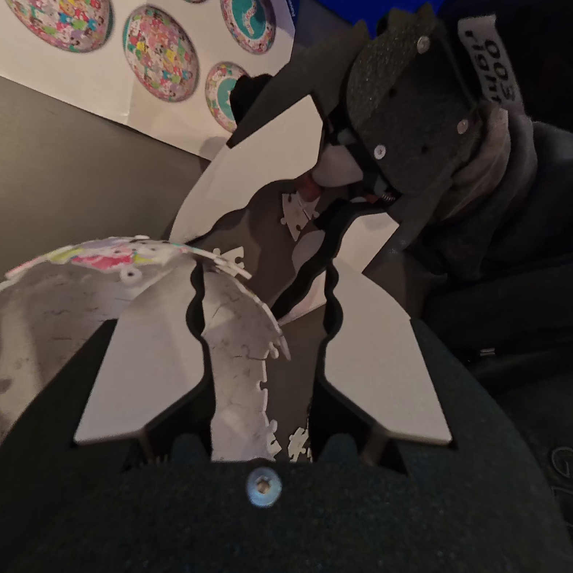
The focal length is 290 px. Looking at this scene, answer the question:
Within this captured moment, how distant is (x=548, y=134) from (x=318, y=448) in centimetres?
41.9

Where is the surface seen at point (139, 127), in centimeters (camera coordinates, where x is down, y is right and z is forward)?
(-9.2, -8.6, 16.3)

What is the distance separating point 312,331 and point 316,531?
0.254 metres

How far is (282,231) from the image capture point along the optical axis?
24.9cm

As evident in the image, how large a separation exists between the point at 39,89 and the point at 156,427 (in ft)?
0.559

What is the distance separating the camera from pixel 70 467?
5.3cm

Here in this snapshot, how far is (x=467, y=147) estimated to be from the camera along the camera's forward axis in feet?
0.488

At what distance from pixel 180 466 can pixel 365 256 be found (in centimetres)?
13.6

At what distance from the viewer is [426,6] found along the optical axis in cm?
12.0

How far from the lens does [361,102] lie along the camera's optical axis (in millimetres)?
125

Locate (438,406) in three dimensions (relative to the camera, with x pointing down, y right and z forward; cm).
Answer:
(2.7, 3.4, 6.8)

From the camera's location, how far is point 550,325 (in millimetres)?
344

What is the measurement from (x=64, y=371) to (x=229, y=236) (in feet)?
0.514

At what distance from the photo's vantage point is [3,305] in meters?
0.094

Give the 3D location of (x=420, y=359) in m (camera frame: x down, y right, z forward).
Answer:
(0.019, 0.035, 0.080)

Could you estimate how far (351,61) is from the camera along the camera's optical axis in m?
0.122

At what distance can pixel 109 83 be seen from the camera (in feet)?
0.493

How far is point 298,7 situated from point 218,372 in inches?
10.71
